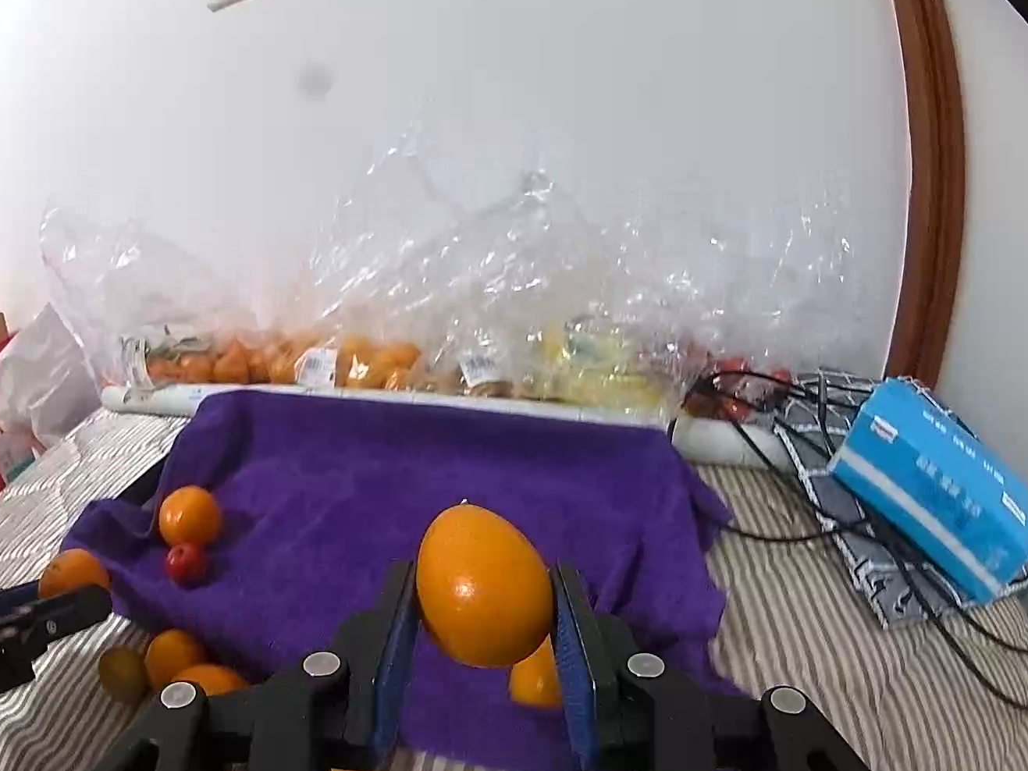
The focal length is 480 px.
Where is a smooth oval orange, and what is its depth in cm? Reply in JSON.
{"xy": [483, 583], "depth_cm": 9.8}
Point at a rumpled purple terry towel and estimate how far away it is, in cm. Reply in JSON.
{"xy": [396, 481], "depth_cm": 31.0}
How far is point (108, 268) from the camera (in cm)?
30.6
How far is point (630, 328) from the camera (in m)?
0.34
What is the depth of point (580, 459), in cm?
30.7
